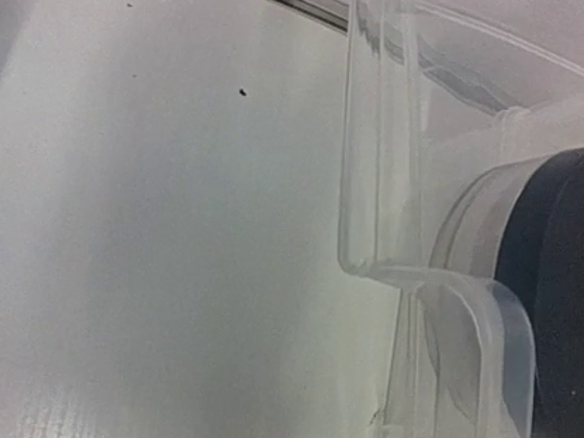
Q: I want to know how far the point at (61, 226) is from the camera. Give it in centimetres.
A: 19.8 cm
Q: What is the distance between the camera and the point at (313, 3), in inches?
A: 10.2 in
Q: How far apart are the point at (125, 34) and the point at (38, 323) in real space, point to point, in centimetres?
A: 14.0 cm
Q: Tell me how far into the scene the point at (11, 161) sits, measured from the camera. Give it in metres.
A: 0.192 m
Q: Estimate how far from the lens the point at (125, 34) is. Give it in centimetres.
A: 21.8 cm
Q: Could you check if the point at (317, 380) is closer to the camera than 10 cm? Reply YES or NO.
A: NO
